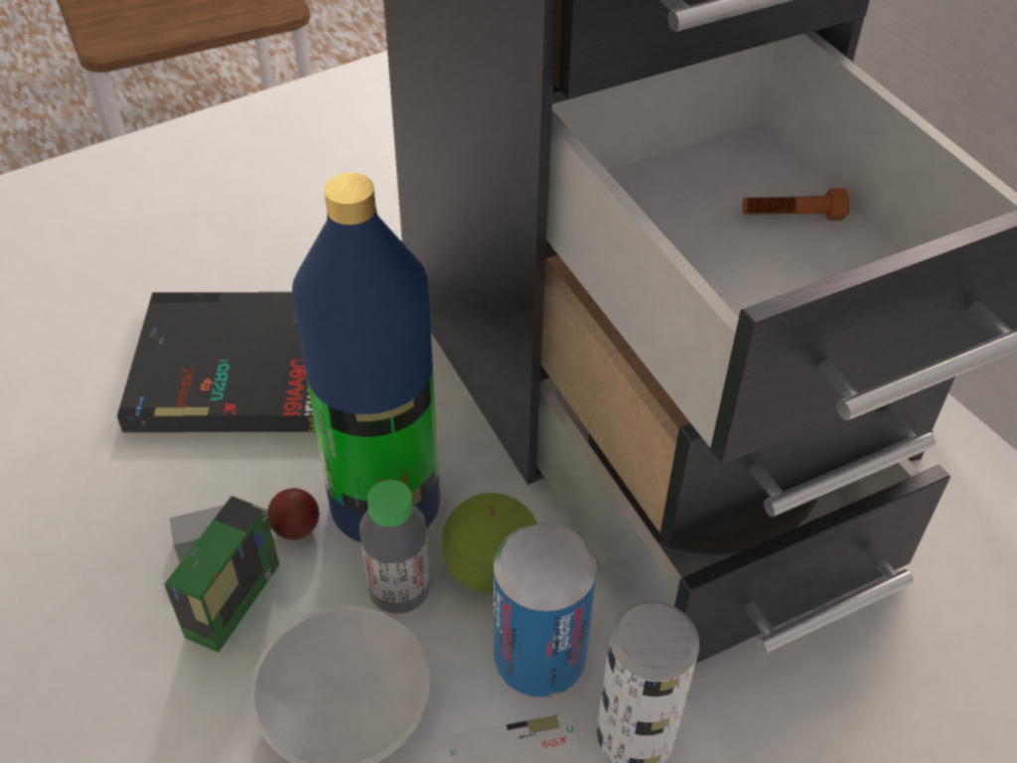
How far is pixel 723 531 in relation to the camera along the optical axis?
885mm

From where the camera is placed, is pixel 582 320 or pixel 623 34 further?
pixel 582 320

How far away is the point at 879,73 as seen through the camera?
1171 mm

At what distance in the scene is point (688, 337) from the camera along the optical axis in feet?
2.04

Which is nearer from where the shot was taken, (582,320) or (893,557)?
(582,320)

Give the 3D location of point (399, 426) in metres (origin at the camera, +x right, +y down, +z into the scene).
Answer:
(-0.075, 0.031, 0.796)

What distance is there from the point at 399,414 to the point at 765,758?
0.34 meters

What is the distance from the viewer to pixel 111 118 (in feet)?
7.18

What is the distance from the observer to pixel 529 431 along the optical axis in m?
0.88

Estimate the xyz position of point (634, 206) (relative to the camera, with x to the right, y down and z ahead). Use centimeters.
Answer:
(7.0, -9.8, 64.4)

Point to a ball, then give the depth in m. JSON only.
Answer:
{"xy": [293, 514], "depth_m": 0.867}

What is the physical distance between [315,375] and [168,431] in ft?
0.84

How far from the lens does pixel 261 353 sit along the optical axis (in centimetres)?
100.1

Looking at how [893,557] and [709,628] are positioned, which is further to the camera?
[893,557]

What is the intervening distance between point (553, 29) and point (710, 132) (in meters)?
0.23

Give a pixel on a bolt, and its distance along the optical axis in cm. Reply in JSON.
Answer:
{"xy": [801, 205], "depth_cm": 76.3}

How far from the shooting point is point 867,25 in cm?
116.0

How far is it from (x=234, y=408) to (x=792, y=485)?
0.46 metres

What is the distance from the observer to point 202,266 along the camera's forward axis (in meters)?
1.11
